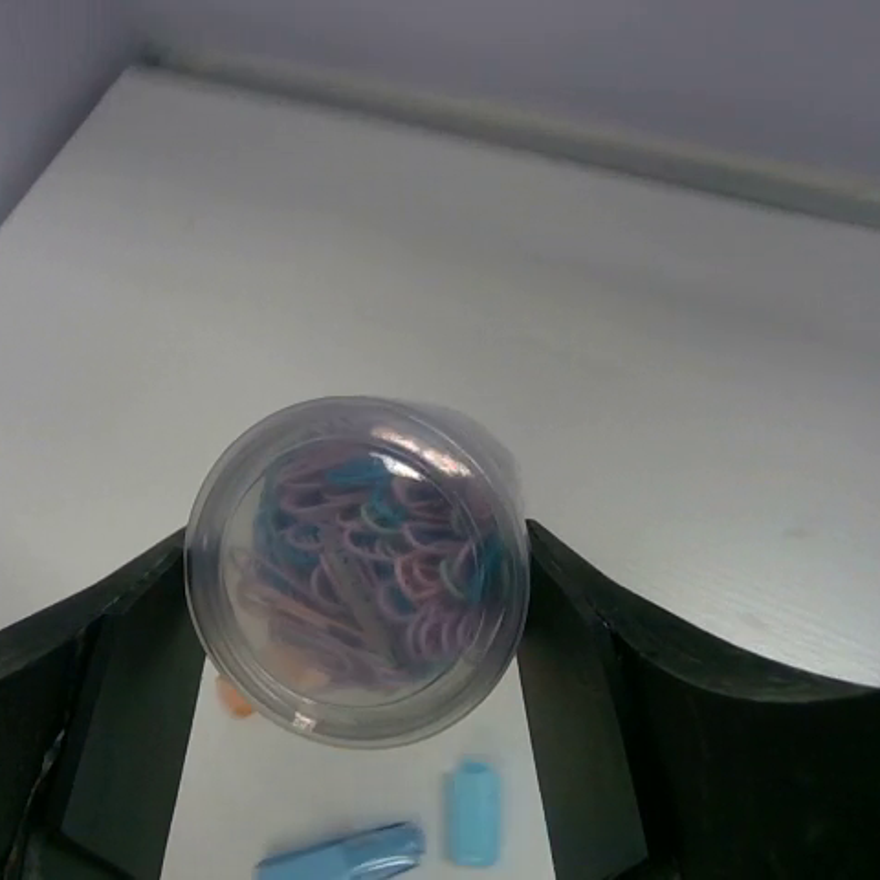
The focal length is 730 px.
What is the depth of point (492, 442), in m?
0.42
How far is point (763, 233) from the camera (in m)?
0.43
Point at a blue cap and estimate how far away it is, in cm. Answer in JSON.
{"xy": [473, 813], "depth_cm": 32.9}
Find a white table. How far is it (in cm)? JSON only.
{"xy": [715, 330], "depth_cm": 41.1}
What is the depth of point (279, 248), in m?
0.52
